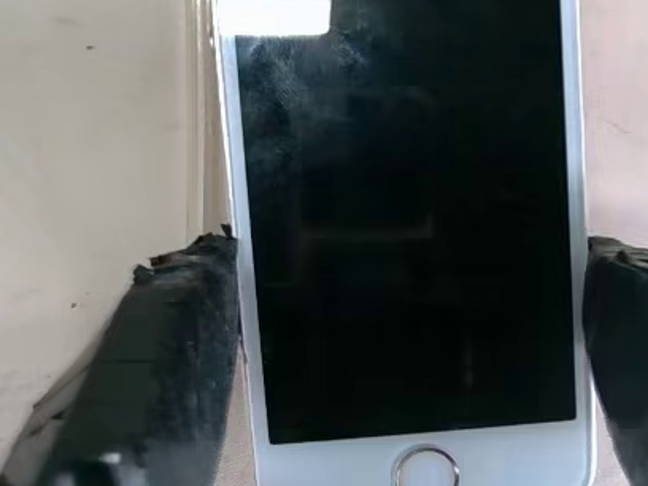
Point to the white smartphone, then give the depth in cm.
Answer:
(399, 148), 9.1 cm

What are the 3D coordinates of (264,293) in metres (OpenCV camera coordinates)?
(-0.009, 0.007, 0.094)

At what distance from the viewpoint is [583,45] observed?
0.105 meters

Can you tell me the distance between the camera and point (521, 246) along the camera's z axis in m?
0.092

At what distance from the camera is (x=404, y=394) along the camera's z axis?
9.4cm

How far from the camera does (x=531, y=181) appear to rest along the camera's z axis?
0.297 ft

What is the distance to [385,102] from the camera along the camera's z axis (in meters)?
0.090

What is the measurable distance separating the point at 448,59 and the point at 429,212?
0.022 m

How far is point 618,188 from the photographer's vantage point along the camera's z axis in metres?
0.110

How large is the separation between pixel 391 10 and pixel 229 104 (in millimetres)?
27

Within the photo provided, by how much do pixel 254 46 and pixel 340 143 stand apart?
1.9 centimetres

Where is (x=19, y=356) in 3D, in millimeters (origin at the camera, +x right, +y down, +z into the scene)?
(-52, 19, 110)

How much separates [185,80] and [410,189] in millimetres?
42

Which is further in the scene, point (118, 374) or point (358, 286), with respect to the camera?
point (358, 286)

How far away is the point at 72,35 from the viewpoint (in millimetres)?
101

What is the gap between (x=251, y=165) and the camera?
9.2cm
